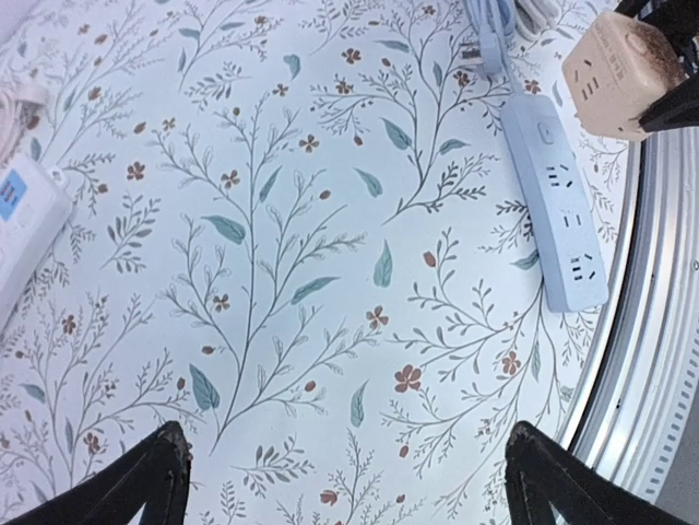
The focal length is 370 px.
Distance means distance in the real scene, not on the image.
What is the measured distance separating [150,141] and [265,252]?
13.3 centimetres

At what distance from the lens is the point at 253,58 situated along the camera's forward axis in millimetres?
275

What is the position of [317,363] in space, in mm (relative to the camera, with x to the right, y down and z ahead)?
(-19, 69, 234)

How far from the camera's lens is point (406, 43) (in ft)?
0.949

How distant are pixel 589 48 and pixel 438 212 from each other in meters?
0.152

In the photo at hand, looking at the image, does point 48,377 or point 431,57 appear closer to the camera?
point 48,377

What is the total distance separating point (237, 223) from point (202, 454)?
0.528 ft

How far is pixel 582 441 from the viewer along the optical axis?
23.5 cm

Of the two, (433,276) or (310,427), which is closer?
(310,427)

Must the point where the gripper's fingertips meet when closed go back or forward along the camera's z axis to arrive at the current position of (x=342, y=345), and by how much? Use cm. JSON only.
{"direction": "forward", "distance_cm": 14.4}

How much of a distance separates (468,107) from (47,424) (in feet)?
1.399

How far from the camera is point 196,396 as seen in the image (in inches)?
8.79

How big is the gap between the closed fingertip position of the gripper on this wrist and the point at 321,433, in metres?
0.147

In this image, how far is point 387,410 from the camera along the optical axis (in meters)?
0.230

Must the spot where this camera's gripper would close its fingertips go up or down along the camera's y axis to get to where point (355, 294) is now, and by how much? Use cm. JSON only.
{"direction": "up", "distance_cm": 2.8}

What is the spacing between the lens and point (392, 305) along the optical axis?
0.244 m

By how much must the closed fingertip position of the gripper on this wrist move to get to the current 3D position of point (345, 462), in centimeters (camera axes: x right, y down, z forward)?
(-0.1, 8.3, 12.9)

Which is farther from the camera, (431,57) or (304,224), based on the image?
(431,57)

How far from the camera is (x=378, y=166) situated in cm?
26.3

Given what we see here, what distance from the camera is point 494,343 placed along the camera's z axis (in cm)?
24.4

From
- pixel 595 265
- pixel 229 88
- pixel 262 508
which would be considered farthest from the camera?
pixel 229 88

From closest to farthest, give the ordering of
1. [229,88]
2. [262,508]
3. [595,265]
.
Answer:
[262,508] → [595,265] → [229,88]

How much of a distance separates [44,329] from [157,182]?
0.150 metres

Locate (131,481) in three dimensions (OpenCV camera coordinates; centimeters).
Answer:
(-4.7, 4.9, 6.2)

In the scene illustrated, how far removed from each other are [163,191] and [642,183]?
0.432m

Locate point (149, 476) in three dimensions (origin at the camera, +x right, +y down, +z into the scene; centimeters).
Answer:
(-4.7, 5.2, 7.0)

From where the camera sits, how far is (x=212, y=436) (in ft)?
0.717
